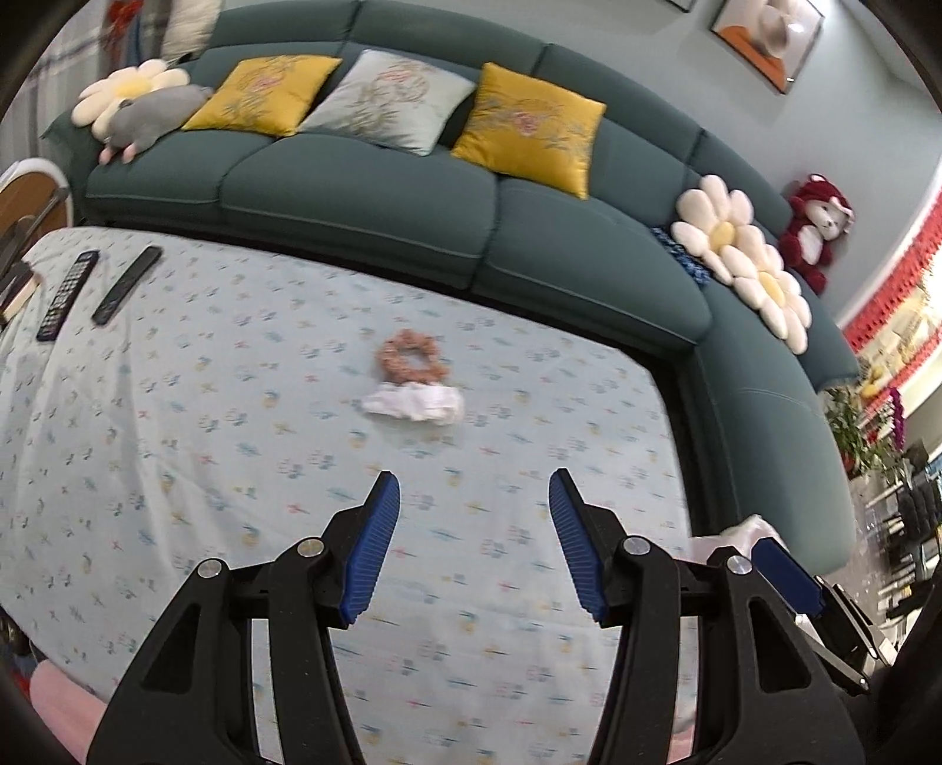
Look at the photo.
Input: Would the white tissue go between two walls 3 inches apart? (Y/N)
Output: Y.
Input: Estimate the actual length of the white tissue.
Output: 3.6 inches.
